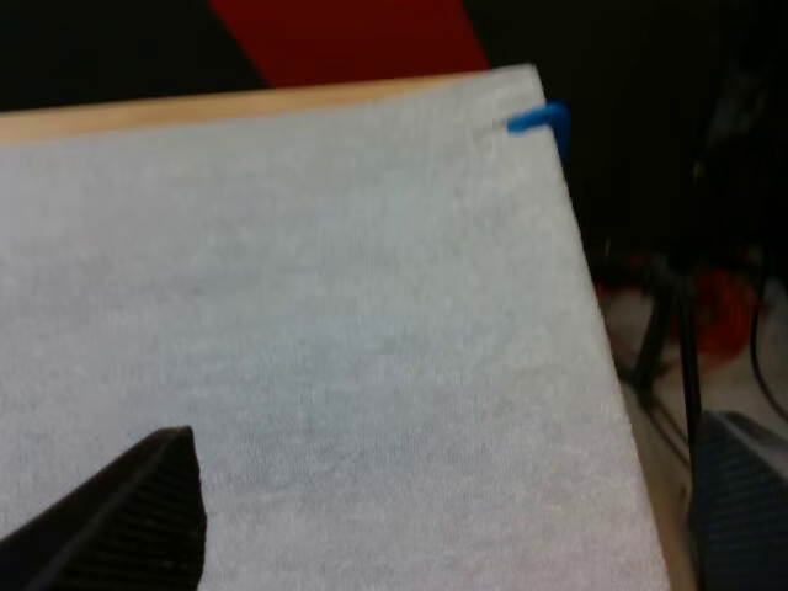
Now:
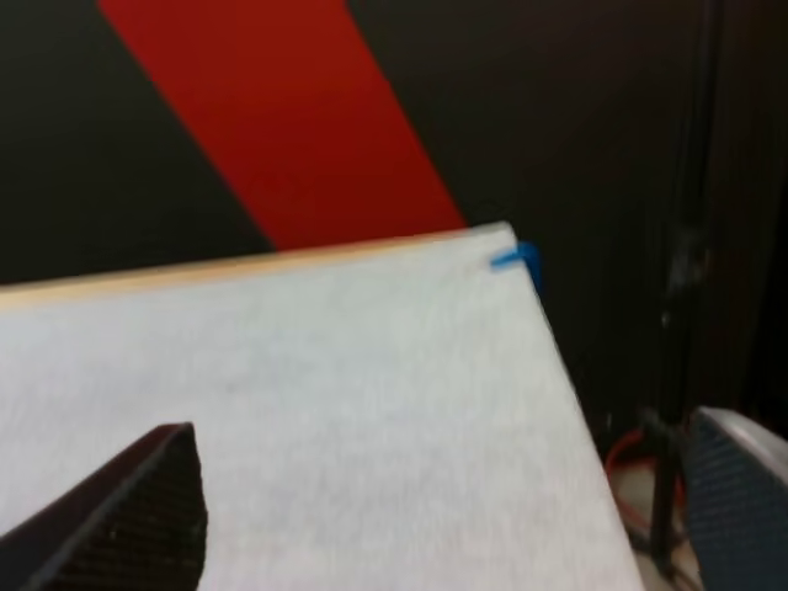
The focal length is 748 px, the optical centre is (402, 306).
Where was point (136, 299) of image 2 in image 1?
[80, 150]
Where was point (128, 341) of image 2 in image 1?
[75, 212]
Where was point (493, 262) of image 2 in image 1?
[512, 126]
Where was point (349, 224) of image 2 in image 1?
[336, 27]
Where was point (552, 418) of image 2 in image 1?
[576, 354]
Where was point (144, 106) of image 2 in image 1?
out of view
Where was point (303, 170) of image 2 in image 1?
out of view
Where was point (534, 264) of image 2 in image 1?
[563, 132]
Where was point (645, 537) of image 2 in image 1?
[629, 366]
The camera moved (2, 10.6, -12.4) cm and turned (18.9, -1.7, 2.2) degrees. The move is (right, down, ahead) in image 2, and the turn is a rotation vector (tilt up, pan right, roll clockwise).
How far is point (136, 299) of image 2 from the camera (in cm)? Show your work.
In image 1: (80, 150)
Lens distortion: small
With the camera's turn undone = (80, 150) rotated by (-18.9, 1.7, -2.2) degrees = (109, 412)
Disparity in y = 412 - 299 = 113 px
Pixels from centre = 412 - 306 = 106 px
Depth = (focal length · move down - pixels from centre · move ahead) / disparity = (748 · 10.6 - 106 · (-12.4)) / 113 = (7928.8 - (-1314.4)) / 113 = 9243.2 / 113 = 81.8 cm
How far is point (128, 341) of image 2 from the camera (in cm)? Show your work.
In image 1: (75, 212)
Lens distortion: small
With the camera's turn undone = (75, 212) rotated by (-18.9, 1.7, -2.2) degrees = (98, 473)
Disparity in y = 473 - 341 = 132 px
Pixels from centre = 473 - 306 = 167 px
Depth = (focal length · move down - pixels from centre · move ahead) / disparity = (748 · 10.6 - 167 · (-12.4)) / 132 = (7928.8 - (-2070.8)) / 132 = 9999.6 / 132 = 75.8 cm
